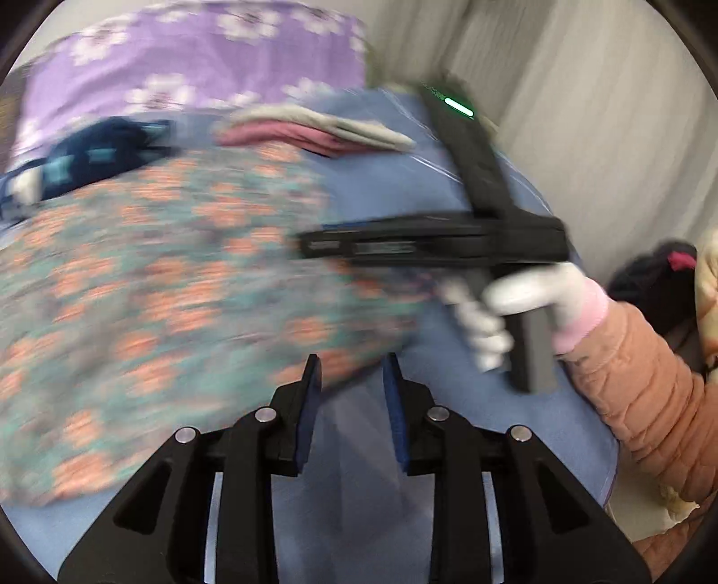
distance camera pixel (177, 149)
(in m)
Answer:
0.391 meters.
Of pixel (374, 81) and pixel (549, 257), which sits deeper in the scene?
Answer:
Pixel (374, 81).
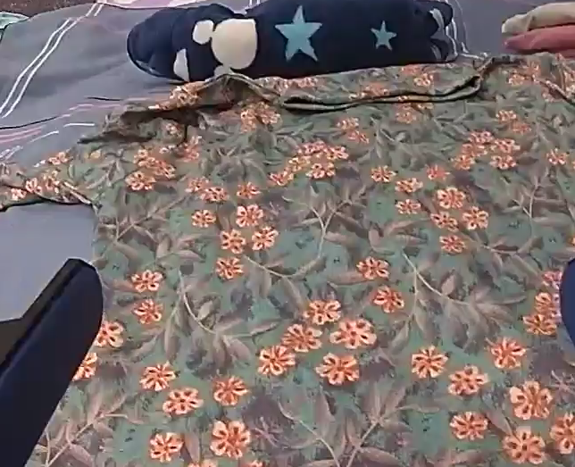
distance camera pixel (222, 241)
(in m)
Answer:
0.349 meters.
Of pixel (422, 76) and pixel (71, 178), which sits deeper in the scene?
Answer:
Pixel (422, 76).
